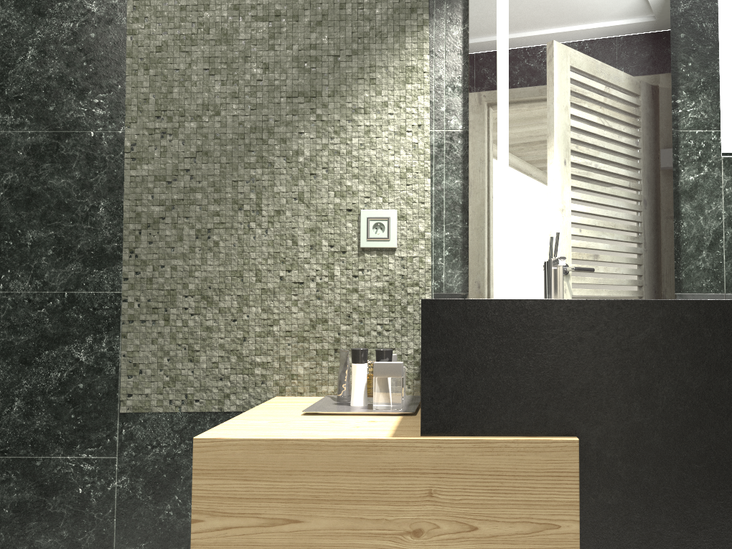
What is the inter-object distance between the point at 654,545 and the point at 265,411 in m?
1.09

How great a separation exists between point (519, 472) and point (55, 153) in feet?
6.17

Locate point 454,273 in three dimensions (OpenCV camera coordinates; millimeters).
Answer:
(298, -5, 2092)

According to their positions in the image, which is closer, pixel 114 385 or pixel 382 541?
pixel 382 541

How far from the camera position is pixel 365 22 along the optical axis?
218 cm

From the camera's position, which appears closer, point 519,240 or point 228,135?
point 519,240

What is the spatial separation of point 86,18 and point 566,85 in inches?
65.6

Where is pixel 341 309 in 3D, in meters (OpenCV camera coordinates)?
(-0.08, 0.12, 2.14)

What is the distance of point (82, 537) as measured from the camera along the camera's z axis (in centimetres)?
224

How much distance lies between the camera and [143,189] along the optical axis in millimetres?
2266

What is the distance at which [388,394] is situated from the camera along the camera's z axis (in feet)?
44.7

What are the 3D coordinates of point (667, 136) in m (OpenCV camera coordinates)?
(0.99, -0.46, 1.96)

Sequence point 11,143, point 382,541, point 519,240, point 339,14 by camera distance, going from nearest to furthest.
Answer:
1. point 382,541
2. point 519,240
3. point 339,14
4. point 11,143

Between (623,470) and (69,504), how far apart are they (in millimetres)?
1811

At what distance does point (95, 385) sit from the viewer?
2.26 m

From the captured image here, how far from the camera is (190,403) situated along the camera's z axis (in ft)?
7.24

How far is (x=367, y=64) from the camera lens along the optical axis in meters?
2.17

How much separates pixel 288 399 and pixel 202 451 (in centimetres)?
58

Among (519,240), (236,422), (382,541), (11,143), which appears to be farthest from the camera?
(11,143)

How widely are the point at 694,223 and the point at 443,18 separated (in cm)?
111

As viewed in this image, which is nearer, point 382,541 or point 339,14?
point 382,541

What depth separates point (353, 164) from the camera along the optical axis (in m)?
2.16

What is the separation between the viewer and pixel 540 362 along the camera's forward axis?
144 cm
